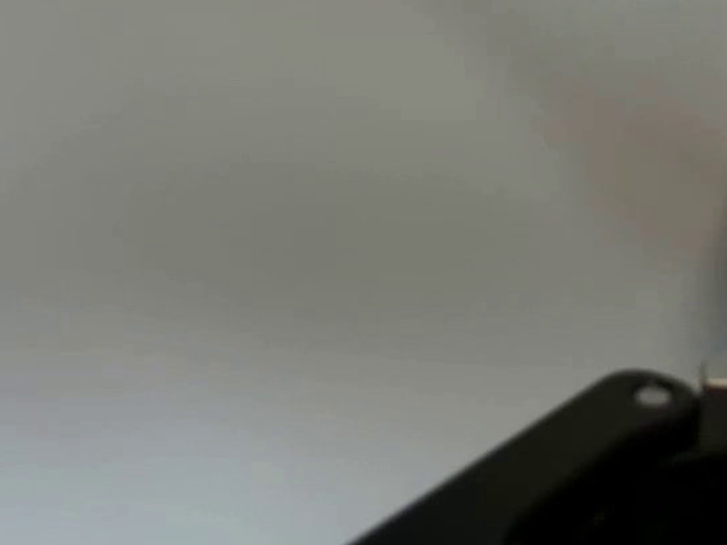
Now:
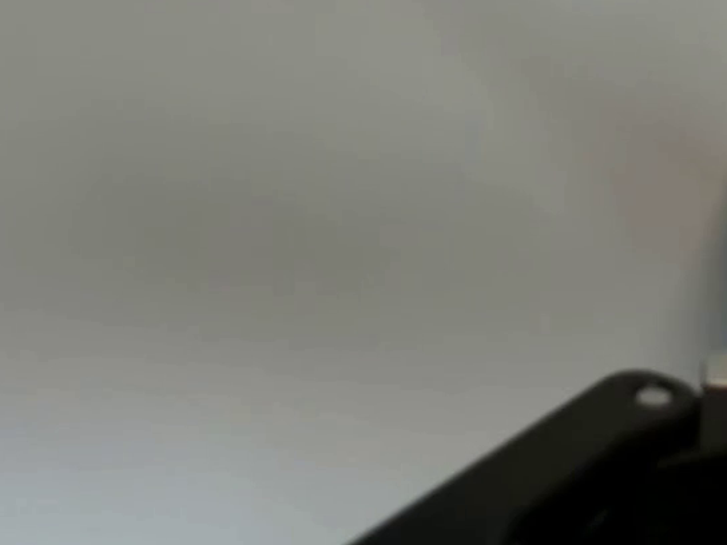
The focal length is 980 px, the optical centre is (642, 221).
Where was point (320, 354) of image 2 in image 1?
[313, 81]
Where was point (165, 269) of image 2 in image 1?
out of view
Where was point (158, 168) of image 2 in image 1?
out of view
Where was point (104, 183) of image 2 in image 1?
out of view
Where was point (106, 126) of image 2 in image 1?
out of view
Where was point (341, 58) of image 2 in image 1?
out of view
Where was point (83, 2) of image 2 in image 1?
out of view
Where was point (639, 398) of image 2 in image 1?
on the gripper
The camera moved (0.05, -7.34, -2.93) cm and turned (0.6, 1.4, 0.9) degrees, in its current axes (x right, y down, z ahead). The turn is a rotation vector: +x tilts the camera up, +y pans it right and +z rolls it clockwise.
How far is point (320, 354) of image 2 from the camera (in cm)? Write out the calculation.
Same point in image 1: (313, 81)
Lens distortion: small
Corrected for the turn = (313, 81) rotated by (-0.6, -1.4, -0.9) degrees = (285, 96)
Shift in y = 96 - 354 = -258 px
Pixels from centre = 96 - 221 = -125 px
Depth = (focal length × move down - pixels from centre × move ahead) / shift = (980 × (-7.34) - (-125) × (-2.93)) / (-258) = (-7193.2 - 366.25) / (-258) = -7559.45 / (-258) = 29.3 cm
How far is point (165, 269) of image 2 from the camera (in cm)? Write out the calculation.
Same point in image 1: out of view, so can't triangulate
Estimated depth ≈ 28.0 cm
